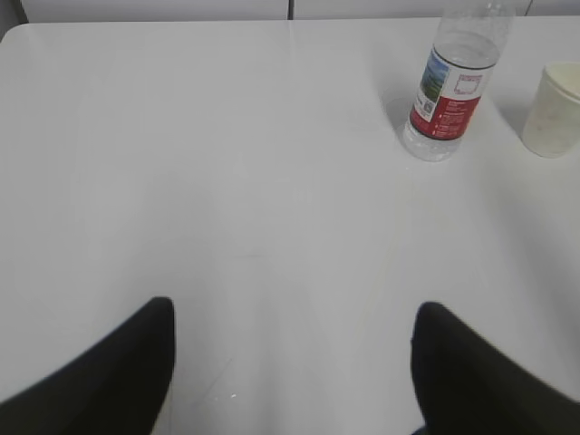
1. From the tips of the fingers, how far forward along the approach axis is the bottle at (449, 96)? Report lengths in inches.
Depth-wise, along the approach, the bottle at (449, 96) lies in front of the fingers by 13.0 inches.
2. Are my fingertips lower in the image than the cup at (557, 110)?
Yes.
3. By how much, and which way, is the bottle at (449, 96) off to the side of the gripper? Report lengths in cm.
The lateral shift required before the jaws line up with the bottle at (449, 96) is 14.6 centimeters right.
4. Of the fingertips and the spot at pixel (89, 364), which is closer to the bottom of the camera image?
The spot at pixel (89, 364) is closer to the bottom edge than the fingertips.
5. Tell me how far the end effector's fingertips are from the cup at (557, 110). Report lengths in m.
Measured at the fingertips, my distance to the cup at (557, 110) is 0.447 meters.
